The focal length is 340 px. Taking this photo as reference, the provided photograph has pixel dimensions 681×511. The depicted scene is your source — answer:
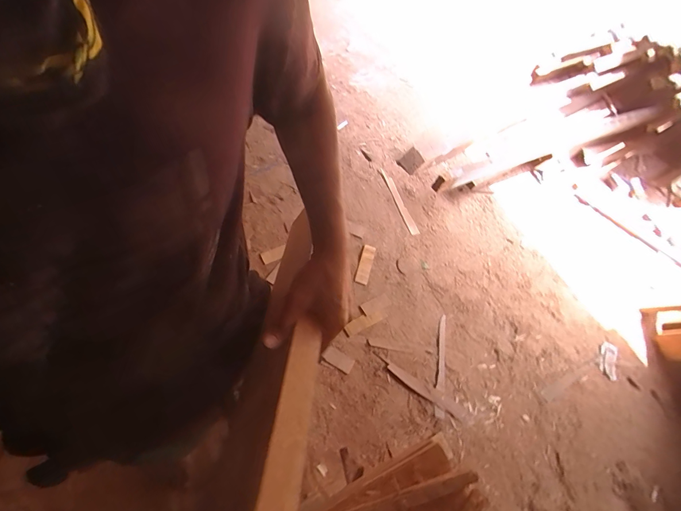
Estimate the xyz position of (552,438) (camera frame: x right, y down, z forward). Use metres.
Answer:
(0.738, 0.638, 1.198)

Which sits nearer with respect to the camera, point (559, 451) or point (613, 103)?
point (559, 451)

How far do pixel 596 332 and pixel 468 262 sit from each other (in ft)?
1.813

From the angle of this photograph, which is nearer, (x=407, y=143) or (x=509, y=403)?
(x=509, y=403)

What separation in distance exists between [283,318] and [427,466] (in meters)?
0.351

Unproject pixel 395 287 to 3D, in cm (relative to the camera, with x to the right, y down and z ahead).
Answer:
(23.8, 13.8, 149.2)

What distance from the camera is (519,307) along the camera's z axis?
146.3 cm

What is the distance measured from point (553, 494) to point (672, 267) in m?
1.067

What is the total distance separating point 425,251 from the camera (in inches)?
62.12

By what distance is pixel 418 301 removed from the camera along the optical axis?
146.6 centimetres

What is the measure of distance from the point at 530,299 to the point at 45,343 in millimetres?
1607

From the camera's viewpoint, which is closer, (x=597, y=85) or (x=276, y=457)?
(x=276, y=457)

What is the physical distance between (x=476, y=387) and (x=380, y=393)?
0.368 metres

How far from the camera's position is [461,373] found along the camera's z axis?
131.7cm

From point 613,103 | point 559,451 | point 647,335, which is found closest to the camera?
point 559,451

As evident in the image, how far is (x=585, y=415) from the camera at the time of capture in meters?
1.225

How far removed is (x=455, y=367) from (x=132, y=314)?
4.248 feet

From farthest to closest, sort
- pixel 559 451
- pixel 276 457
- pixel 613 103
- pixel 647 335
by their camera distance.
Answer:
1. pixel 613 103
2. pixel 647 335
3. pixel 559 451
4. pixel 276 457

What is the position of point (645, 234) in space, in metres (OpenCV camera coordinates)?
(1.361, -0.093, 1.532)

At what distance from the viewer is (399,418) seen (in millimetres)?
1219

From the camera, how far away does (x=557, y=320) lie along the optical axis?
1.419 m

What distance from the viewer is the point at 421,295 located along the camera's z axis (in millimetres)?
1482

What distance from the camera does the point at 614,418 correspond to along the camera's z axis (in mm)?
1214
